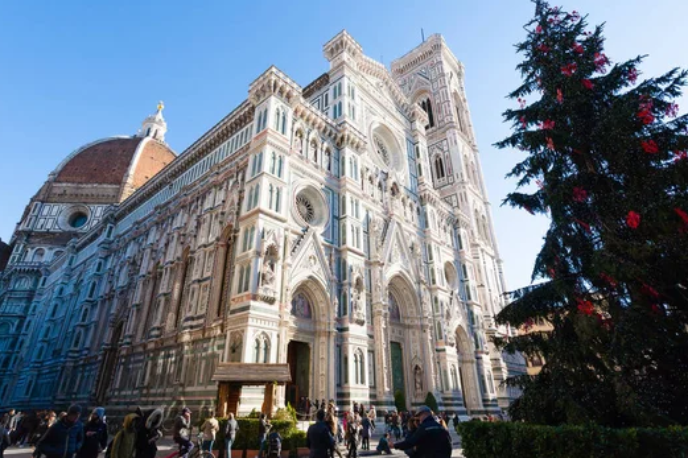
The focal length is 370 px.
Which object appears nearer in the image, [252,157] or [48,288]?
[252,157]

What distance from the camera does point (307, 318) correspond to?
61.3ft

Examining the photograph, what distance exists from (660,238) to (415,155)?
28.1 metres

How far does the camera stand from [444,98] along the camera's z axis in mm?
44664

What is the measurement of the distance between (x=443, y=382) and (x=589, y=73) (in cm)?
2003

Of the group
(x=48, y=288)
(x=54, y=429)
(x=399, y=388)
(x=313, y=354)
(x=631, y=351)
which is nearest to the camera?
(x=54, y=429)

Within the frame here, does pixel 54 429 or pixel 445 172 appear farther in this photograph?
pixel 445 172

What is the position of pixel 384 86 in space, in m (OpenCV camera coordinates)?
(3.78, -13.27, 33.49)

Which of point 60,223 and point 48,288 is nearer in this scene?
point 48,288

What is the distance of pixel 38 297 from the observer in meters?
42.2

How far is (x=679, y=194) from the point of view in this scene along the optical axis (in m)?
7.07

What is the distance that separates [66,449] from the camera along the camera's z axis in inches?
195

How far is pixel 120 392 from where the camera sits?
21298 mm

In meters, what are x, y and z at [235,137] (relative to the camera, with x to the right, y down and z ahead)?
(-7.20, -6.08, 23.86)

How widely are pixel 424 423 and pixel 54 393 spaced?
3487 cm

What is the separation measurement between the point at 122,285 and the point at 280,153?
1726cm

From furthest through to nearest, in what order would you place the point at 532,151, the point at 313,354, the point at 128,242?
the point at 128,242
the point at 313,354
the point at 532,151

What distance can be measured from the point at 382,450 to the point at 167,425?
409 inches

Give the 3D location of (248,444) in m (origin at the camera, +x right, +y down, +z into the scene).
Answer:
(-2.96, 6.66, 11.52)

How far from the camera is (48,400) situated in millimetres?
29589

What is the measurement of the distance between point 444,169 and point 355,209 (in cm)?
2226

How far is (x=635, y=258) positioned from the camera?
22.2ft

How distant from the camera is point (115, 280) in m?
28.9
